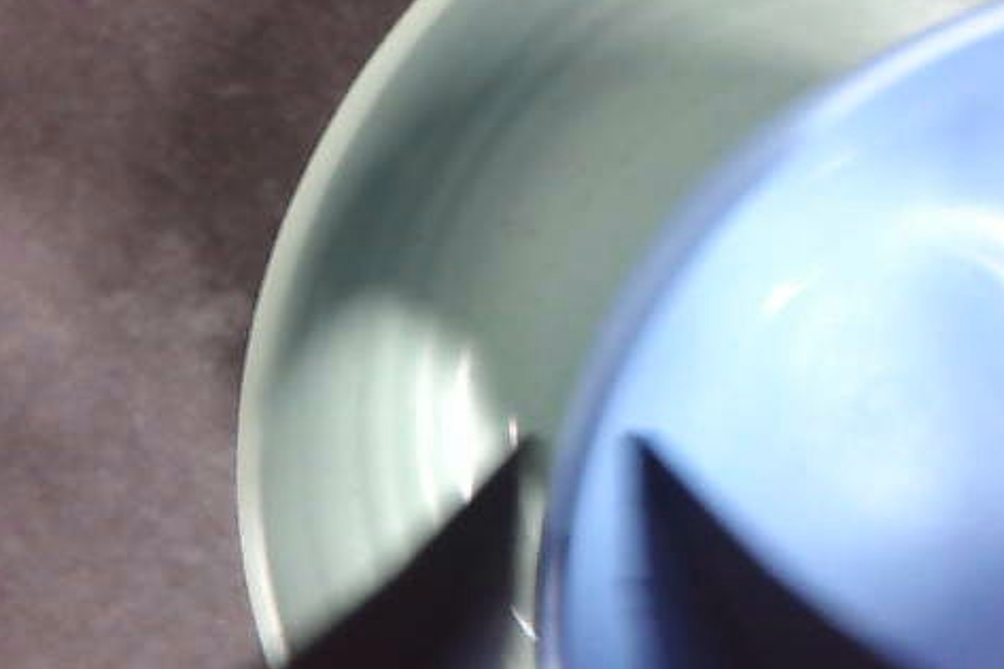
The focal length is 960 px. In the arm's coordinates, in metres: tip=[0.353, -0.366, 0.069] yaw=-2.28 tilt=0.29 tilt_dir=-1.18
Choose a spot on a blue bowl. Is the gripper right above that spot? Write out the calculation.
Blue bowl: at (911, 379)
Where the gripper would land: (562, 391)
Gap right in the image: about 0.066 m
Gap up in the image: about -0.004 m
Image right, in the arm's axes = (cos(yaw), sin(yaw)) = (cos(-2.28), sin(-2.28)) = (-0.651, -0.759)
Image up, in the arm's axes = (-sin(yaw), cos(yaw)) = (0.759, -0.651)
Move = gap right * image right + gap up * image up = 0.066 * (-0.651, -0.759) + (-0.004) * (0.759, -0.651) = (-0.046, -0.047) m
New position = tip + move = (0.353, -0.366) + (-0.046, -0.047) = (0.307, -0.413) m
Length of the move = sqrt((-0.046)^2 + (-0.047)^2) = 0.066 m
Lined up (within 0.02 m)? 0.066 >= 0.02, so no
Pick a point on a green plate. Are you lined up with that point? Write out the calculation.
Green plate: at (442, 272)
Where the gripper would land: (562, 391)
Gap right in the image: about -0.019 m
Gap up in the image: about 0.019 m
Image right, in the arm's axes = (cos(yaw), sin(yaw)) = (cos(-2.28), sin(-2.28)) = (-0.651, -0.759)
Image up, in the arm's axes = (-sin(yaw), cos(yaw)) = (0.759, -0.651)
Move = gap right * image right + gap up * image up = -0.019 * (-0.651, -0.759) + 0.019 * (0.759, -0.651) = (0.027, 0.002) m
New position = tip + move = (0.353, -0.366) + (0.027, 0.002) = (0.380, -0.364) m
Length of the move = sqrt(0.027^2 + 0.002^2) = 0.027 m
Lined up (within 0.02 m)? 0.027 >= 0.02, so no
